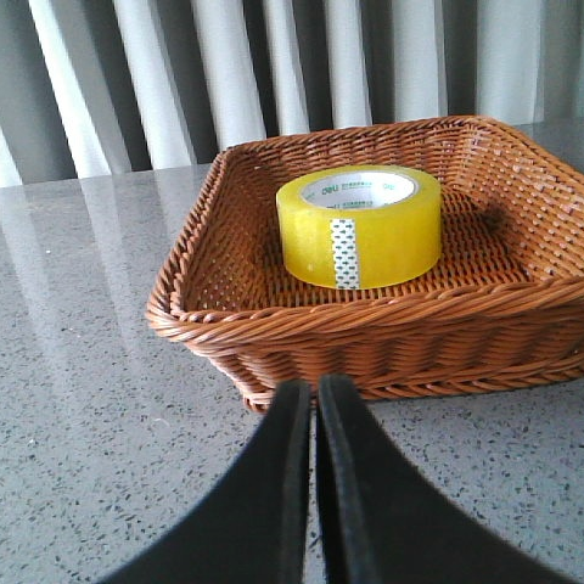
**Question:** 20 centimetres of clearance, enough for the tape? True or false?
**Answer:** true

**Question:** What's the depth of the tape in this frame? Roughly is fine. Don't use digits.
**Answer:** thirty-six centimetres

